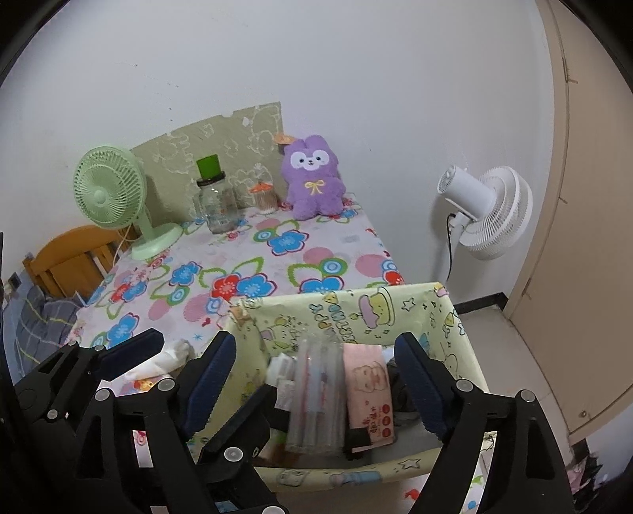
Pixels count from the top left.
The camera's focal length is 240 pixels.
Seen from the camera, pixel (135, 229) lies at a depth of 0.662 m.
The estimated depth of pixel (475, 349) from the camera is 0.948 m.
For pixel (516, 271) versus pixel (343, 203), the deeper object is pixel (516, 271).
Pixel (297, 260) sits 0.429 m from the camera.
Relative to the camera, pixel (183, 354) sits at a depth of 0.251 m.
